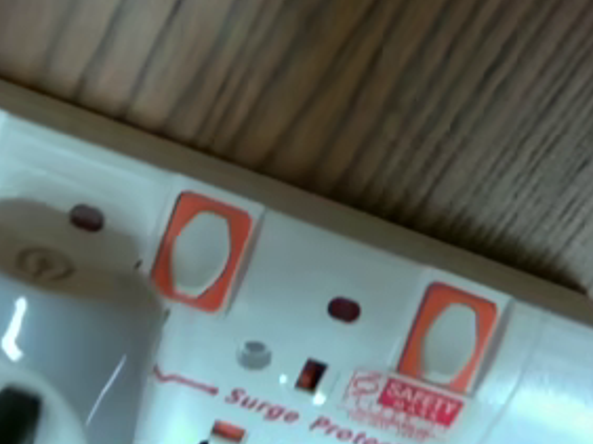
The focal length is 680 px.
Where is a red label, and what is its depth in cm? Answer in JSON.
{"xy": [404, 398], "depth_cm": 14.5}
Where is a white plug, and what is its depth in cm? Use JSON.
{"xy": [26, 314], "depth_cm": 10.8}
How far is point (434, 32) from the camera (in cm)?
13.9
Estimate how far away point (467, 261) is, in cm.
14.9
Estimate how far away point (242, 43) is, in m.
0.14
